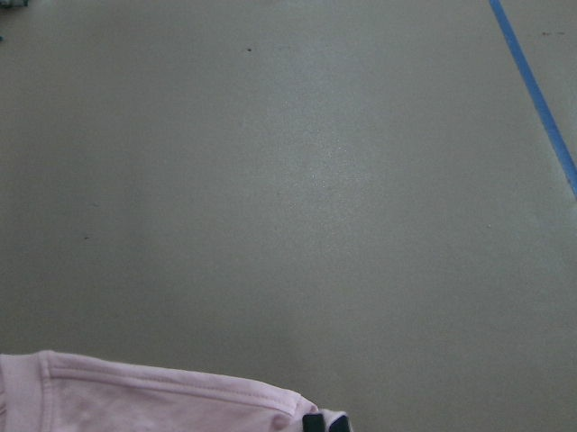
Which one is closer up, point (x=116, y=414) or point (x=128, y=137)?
It looks like point (x=116, y=414) is nearer.
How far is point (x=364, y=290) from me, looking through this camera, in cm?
25 cm or so.
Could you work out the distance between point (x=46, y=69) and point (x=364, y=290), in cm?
Somewhere around 26 cm.
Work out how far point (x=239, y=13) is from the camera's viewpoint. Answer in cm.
Somewhere near 33 cm.
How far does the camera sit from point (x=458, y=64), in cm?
33 cm or so.
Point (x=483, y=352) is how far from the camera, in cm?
24 cm or so.
